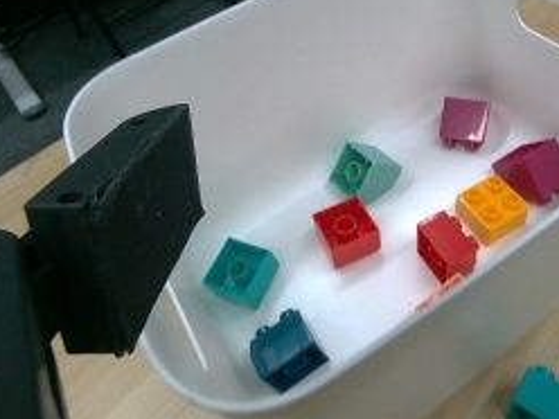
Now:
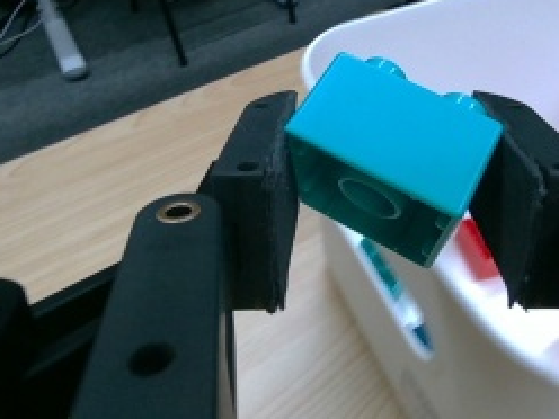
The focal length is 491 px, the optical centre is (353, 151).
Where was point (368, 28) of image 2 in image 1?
[141, 62]
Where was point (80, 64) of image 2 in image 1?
[35, 101]
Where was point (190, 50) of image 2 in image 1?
hidden
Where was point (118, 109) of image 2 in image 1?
hidden
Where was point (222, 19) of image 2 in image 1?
[168, 27]
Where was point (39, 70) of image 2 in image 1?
out of view
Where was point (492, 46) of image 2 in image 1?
[299, 44]
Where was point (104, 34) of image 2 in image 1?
[55, 66]
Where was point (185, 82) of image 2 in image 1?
hidden
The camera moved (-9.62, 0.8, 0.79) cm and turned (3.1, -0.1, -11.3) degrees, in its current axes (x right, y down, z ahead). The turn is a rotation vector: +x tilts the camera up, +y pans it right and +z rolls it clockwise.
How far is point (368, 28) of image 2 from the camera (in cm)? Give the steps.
In image 1: (141, 62)
Lens distortion: small
Corrected for the turn = (141, 62) rotated by (-3.1, 0.1, 11.3) degrees = (163, 50)
Parallax in x = 163 - 368 = -205 px
Pixels from centre = 163 - 353 = -190 px
Depth = (focal length * move right - pixels from centre * move ahead) / parallax = (491 * (-9.62) - (-190) * 0.79) / (-205) = (-4723.42 - (-150.1)) / (-205) = -4573.32 / (-205) = 22.3 cm
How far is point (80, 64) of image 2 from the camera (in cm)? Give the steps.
In image 1: (35, 101)
Lens distortion: small
Corrected for the turn = (35, 101) rotated by (-3.1, 0.1, 11.3) degrees = (52, 67)
Parallax in x = 52 - 80 = -28 px
Pixels from centre = 52 - 353 = -301 px
Depth = (focal length * move right - pixels from centre * move ahead) / parallax = (491 * (-9.62) - (-301) * 0.79) / (-28) = (-4723.42 - (-237.79)) / (-28) = -4485.63 / (-28) = 160.2 cm
